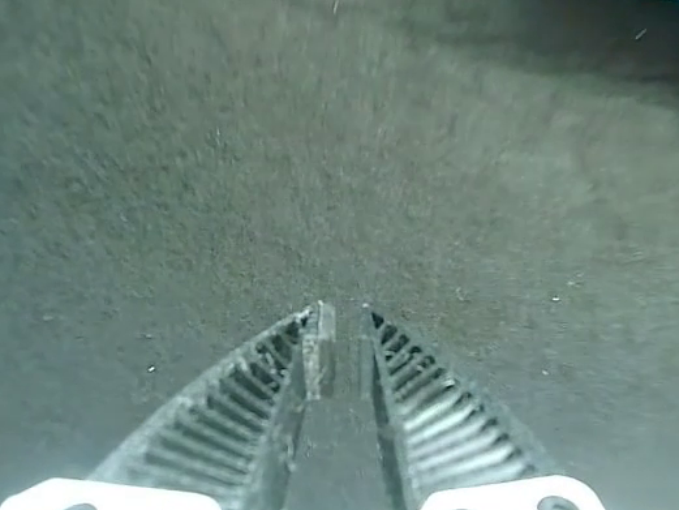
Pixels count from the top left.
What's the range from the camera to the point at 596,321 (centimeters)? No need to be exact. Approx. 22 cm
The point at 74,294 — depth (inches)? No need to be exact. Approx. 8 in
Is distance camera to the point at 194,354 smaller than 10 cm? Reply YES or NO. NO
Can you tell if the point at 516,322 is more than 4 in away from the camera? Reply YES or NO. YES
